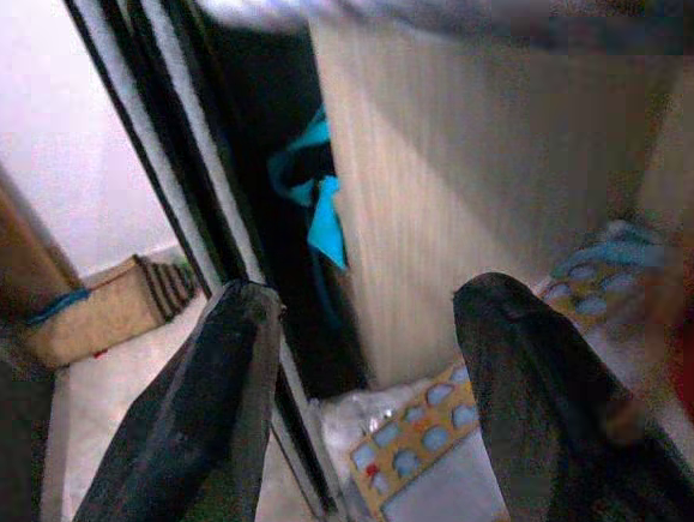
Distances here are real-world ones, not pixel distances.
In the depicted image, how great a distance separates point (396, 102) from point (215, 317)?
14.95 inches

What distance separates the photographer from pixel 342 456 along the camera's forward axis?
1.937 feet

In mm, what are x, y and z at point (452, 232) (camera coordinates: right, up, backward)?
(115, 31, -533)

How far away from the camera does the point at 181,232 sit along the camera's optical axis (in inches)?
15.91

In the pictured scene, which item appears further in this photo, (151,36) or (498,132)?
(498,132)

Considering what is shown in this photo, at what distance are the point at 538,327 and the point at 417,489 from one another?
0.473m

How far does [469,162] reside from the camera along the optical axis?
0.488 meters

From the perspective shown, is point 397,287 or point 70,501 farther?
point 70,501

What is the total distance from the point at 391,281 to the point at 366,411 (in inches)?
6.99

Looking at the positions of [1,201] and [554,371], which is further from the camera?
[1,201]

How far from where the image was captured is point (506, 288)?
0.289ft

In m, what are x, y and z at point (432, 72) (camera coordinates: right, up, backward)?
(0.073, 0.161, -0.417)

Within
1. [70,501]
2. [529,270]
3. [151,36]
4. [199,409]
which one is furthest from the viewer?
[70,501]

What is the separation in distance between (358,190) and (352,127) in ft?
0.201

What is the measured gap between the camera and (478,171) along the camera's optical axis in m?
0.499

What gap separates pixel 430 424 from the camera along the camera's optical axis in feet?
1.782

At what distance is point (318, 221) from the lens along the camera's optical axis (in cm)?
51.9

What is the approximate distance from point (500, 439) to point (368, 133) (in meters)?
0.376

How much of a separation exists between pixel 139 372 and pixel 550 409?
1.178m

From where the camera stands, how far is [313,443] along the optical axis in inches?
24.62

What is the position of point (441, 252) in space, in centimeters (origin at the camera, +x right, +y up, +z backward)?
(10.5, 0.9, -54.2)

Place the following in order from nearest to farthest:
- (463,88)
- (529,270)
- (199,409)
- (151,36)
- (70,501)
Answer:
(199,409) → (151,36) → (463,88) → (529,270) → (70,501)

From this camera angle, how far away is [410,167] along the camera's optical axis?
0.465 meters
